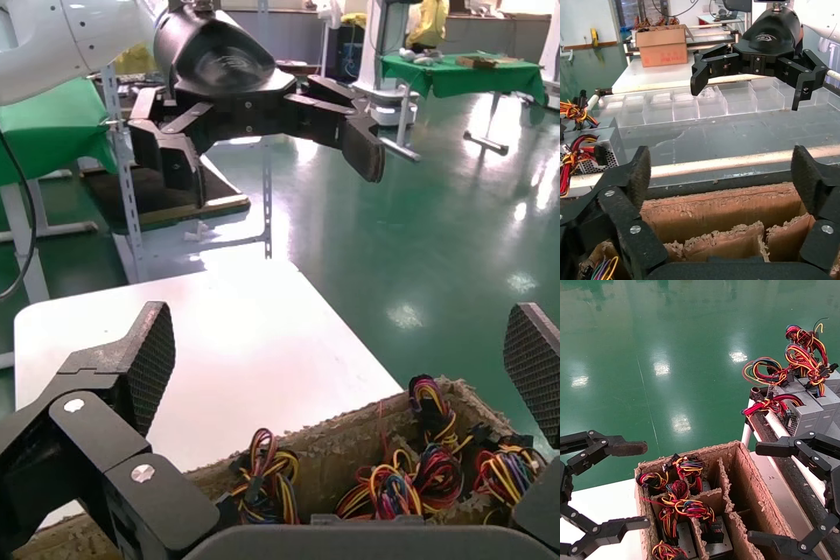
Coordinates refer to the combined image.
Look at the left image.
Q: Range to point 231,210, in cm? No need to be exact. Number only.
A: 187
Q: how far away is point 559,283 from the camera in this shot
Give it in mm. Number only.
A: 2120
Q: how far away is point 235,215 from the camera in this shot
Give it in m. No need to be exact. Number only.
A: 1.88
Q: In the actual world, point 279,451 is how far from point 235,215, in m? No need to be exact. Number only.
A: 1.56
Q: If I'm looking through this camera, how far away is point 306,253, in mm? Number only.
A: 2341
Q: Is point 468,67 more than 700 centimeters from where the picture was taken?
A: no
